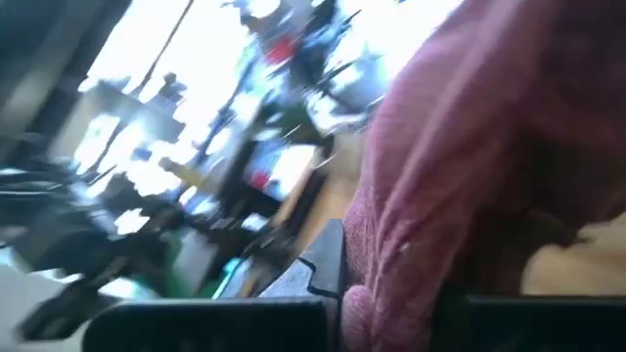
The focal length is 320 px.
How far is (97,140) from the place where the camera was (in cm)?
308.3

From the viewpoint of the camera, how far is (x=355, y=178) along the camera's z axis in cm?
68.5

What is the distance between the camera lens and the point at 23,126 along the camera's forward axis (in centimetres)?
291.3

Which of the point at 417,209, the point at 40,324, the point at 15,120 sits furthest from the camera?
the point at 15,120

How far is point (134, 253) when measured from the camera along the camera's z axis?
1.085 feet

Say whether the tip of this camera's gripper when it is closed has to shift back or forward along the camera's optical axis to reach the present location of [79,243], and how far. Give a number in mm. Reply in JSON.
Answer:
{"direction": "forward", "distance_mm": 200}

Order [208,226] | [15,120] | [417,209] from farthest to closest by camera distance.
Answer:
[15,120] → [208,226] → [417,209]

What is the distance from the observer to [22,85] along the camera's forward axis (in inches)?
112.65

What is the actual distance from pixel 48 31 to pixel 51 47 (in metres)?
0.134

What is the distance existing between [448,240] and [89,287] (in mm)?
372

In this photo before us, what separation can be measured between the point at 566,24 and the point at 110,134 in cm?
371.2

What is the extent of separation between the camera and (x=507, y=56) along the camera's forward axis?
72 millimetres

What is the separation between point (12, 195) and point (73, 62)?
356.9cm

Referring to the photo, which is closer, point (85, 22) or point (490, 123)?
point (490, 123)

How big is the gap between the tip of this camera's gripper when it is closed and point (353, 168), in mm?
577

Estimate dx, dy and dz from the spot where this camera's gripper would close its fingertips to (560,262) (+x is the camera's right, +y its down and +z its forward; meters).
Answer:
(0.222, 0.063, 0.192)

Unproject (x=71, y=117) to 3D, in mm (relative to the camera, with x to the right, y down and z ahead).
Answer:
(-2415, -587, 3045)

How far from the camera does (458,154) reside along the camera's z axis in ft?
0.231

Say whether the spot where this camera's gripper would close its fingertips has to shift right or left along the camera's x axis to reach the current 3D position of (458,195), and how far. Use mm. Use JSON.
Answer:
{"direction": "right", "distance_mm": 20}

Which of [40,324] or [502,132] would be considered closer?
[502,132]

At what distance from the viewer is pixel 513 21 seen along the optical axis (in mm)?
73

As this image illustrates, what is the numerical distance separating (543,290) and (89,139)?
12.313ft

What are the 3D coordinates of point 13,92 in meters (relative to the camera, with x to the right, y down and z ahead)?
(-2.777, -0.776, 2.835)

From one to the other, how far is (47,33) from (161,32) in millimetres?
966

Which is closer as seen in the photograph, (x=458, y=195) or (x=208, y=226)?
(x=458, y=195)

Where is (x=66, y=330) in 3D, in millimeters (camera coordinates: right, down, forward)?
(-255, 153, 314)

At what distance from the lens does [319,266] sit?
0.070 m
